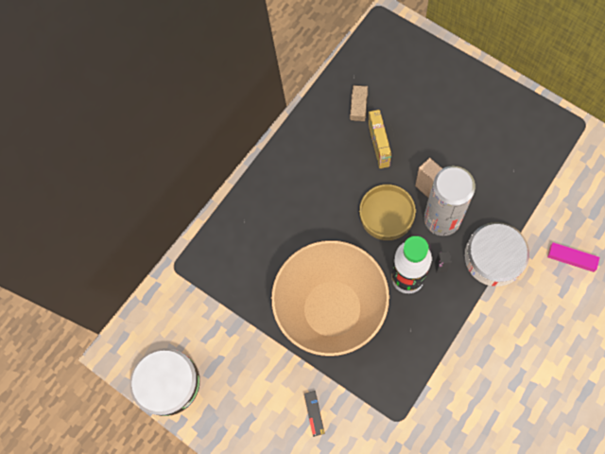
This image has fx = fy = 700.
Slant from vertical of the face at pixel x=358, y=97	90°
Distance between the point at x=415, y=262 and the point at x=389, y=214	170 mm
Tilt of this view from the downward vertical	19°
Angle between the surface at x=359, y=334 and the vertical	27°
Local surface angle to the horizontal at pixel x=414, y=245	0°
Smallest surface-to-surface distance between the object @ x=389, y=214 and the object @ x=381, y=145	34 mm
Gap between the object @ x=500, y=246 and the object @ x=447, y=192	23 mm
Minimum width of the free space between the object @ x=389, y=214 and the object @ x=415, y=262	35 mm
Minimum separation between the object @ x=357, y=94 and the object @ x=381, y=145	10 mm
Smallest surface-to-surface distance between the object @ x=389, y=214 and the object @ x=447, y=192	14 mm
